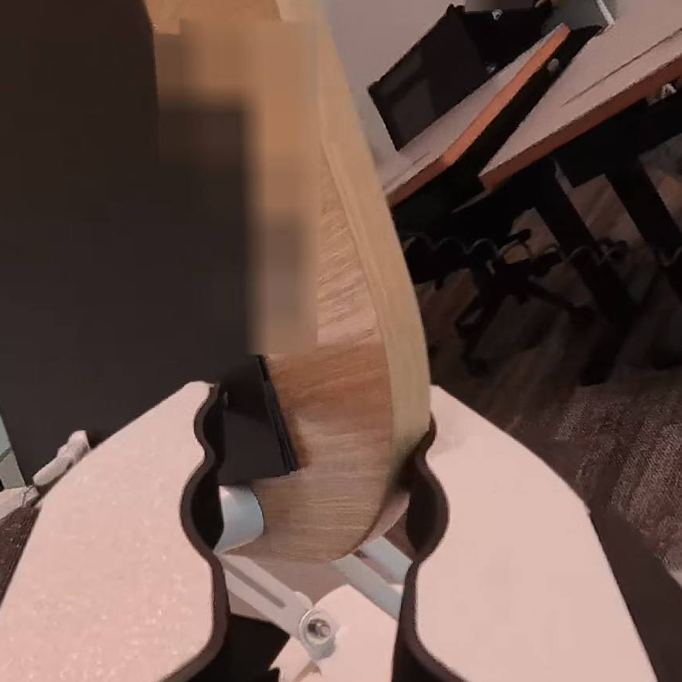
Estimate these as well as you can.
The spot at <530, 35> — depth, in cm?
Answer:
378.2 centimeters
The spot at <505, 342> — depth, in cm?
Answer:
239.9 centimeters
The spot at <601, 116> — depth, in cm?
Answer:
126.7 centimeters
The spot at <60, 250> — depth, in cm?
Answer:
20.0 centimeters
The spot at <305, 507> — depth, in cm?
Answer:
13.0 centimeters
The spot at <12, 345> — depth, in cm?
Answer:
27.3 centimeters
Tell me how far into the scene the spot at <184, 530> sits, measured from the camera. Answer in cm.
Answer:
8.5 centimeters
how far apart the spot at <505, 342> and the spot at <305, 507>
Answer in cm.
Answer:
234.7 centimeters
